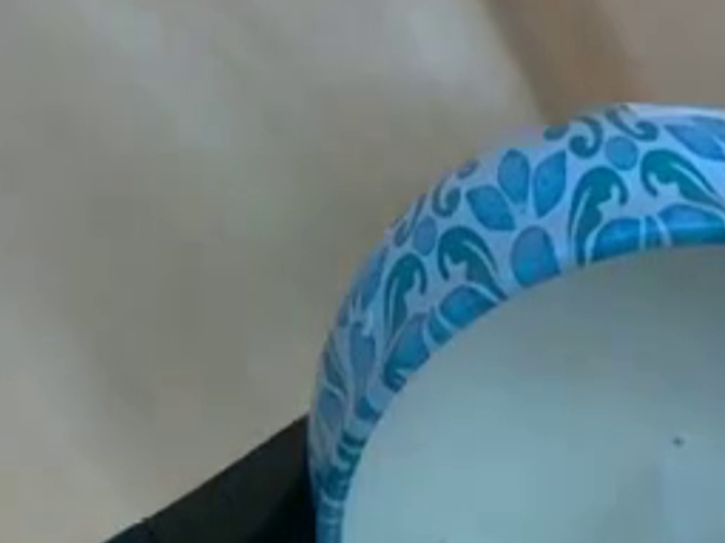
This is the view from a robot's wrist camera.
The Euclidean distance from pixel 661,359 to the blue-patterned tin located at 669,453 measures 1.0cm.
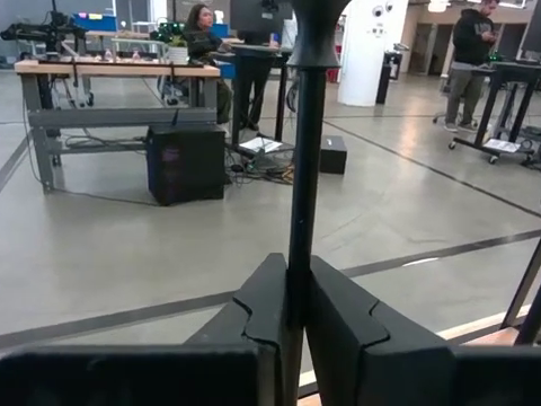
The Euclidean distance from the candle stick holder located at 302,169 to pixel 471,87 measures 418.7cm.
